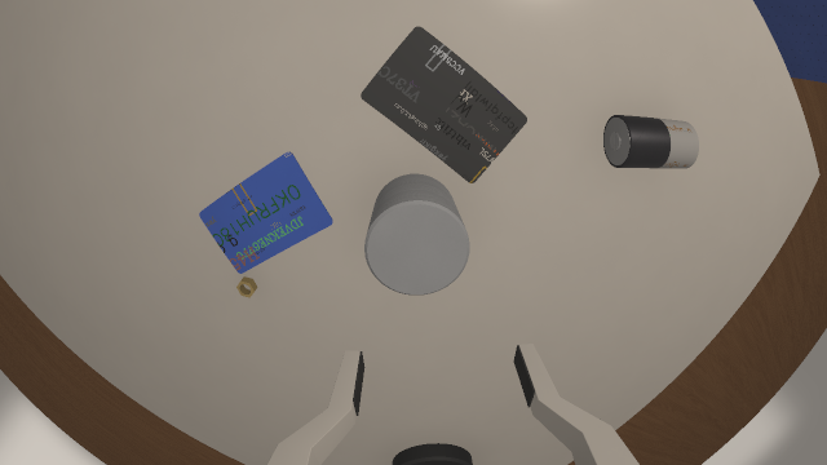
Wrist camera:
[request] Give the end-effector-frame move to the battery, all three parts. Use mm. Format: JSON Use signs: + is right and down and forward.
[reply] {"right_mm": 129, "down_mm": -80, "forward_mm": 71}
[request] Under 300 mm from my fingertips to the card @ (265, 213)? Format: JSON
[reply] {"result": true}
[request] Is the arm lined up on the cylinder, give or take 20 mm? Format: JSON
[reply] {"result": false}
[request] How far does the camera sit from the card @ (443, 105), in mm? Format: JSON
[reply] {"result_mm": 189}
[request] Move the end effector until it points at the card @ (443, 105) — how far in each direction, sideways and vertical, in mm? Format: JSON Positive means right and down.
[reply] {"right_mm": 8, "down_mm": -89}
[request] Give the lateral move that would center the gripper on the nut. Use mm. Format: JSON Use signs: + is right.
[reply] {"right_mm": -134}
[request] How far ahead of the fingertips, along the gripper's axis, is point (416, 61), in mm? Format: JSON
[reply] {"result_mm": 103}
